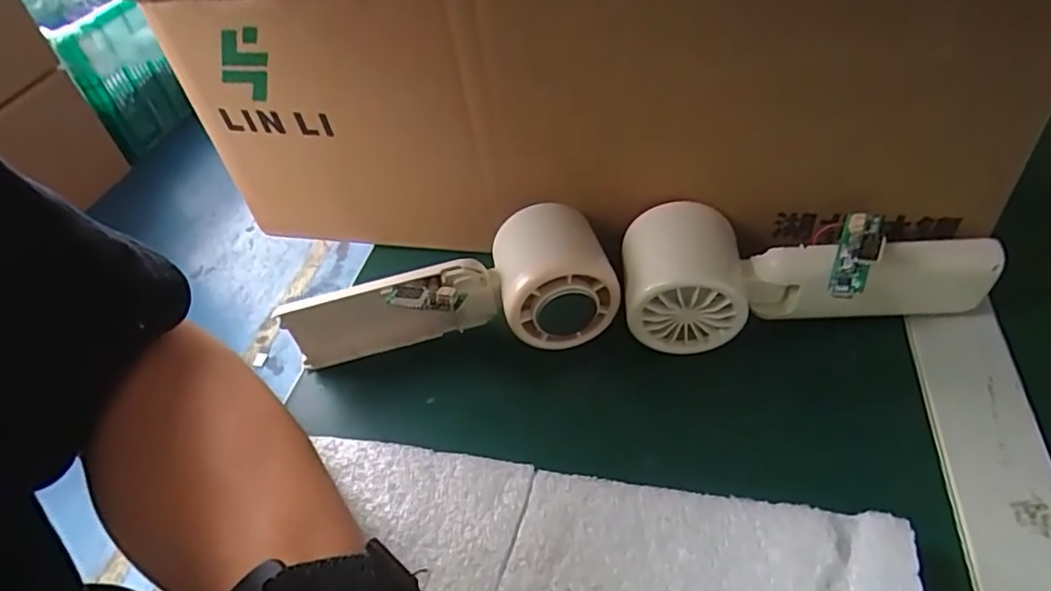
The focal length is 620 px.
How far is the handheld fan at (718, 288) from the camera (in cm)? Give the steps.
Edge pixels: (624, 276), (999, 276)
True size ≈ 17.9 cm
Size in the image = 999 − 624 = 375 px
Depth = focal length × true size ÷ size in the image = 620 × 17.9 ÷ 375 = 29.6 cm
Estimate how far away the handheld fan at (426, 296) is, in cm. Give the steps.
Edge pixels: (305, 368), (603, 250)
True size ≈ 16.0 cm
Size in the image = √((603 − 305)² + (368 − 250)²) = 321 px
Depth = focal length × true size ÷ size in the image = 620 × 16.0 ÷ 321 = 30.9 cm
